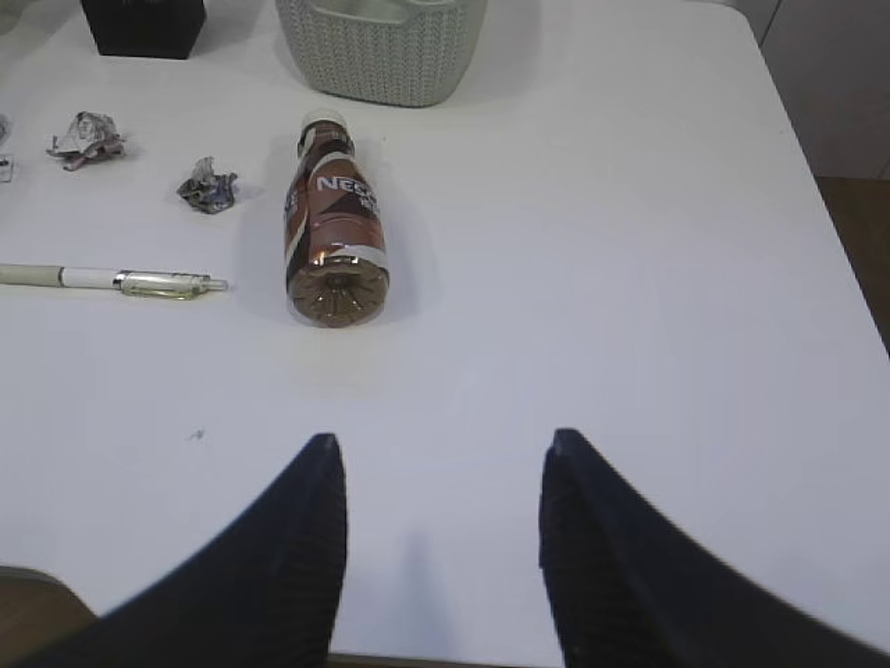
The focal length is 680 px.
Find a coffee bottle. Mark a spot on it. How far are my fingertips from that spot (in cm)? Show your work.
Where the fingertips would meet: pixel (441, 450), depth: about 12.1 cm
Coffee bottle: pixel (335, 256), depth: about 36.3 cm
Ahead = object depth - fingertip depth = 36.3 - 12.1 = 24.2 cm
Right of the fingertips: about -5.8 cm
Down from the fingertips: about -5.2 cm
Distance = sqrt(ahead^2 + right^2 + down^2) = sqrt(24.2^2 + (-5.8)^2 + (-5.2)^2) = 25.4 cm
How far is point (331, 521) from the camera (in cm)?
10.1
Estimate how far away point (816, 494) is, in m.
0.354
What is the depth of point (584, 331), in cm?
41.1
